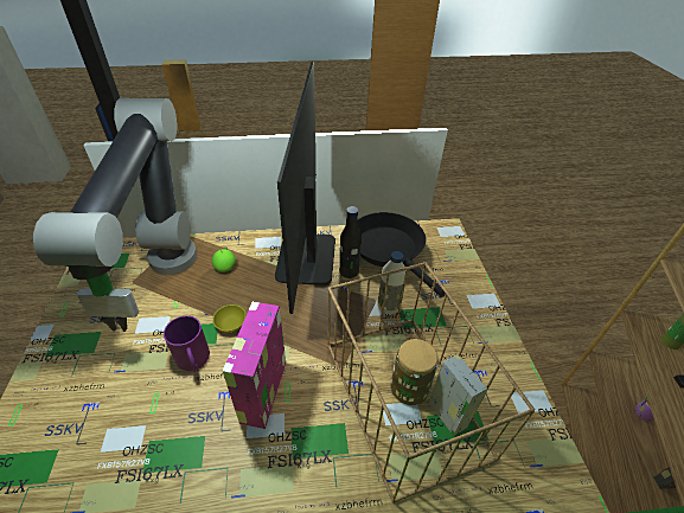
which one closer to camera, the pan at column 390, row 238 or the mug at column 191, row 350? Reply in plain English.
Between the pan at column 390, row 238 and the mug at column 191, row 350, the one more in the foreground is the mug.

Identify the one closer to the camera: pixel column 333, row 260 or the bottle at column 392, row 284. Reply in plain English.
Out of pixel column 333, row 260 and the bottle at column 392, row 284, closest to the camera is the bottle at column 392, row 284.

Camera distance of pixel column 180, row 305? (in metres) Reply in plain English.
The distance from the camera to pixel column 180, row 305 is 1.147 meters.

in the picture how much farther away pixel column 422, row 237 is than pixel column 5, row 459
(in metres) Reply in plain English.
The additional distance from the camera to pixel column 422, row 237, beyond pixel column 5, row 459, is 0.485 meters.

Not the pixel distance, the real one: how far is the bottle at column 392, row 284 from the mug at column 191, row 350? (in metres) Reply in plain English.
The segment joining the bottle at column 392, row 284 and the mug at column 191, row 350 has a length of 0.511 meters.

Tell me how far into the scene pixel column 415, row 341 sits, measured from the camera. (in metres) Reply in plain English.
The z-distance from the camera to pixel column 415, row 341 is 0.910 meters.

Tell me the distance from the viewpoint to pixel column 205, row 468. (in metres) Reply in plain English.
In camera coordinates, pixel column 205, row 468 has a depth of 0.842 meters.

